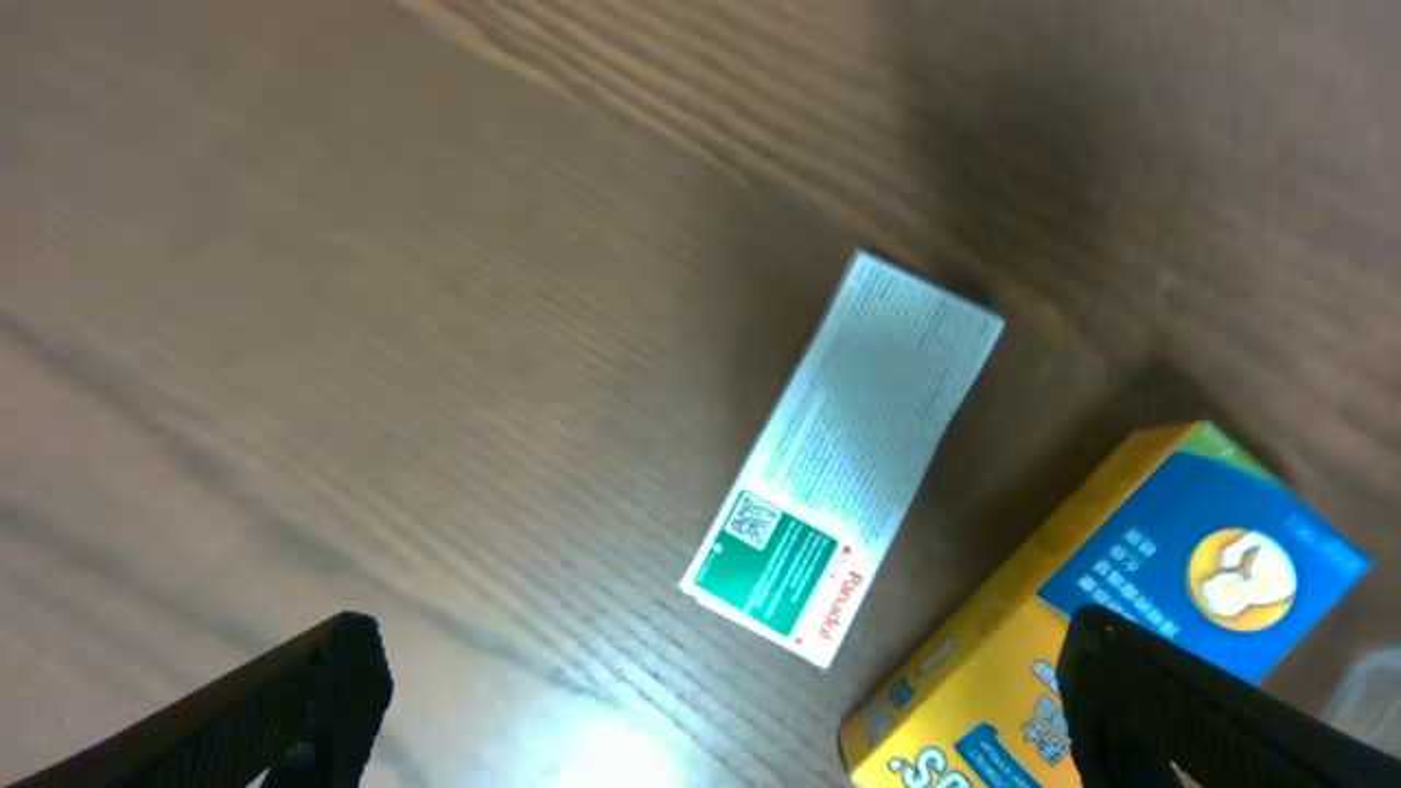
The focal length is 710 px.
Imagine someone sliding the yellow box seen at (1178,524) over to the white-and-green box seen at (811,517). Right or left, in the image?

left

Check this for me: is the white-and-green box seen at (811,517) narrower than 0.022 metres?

nope

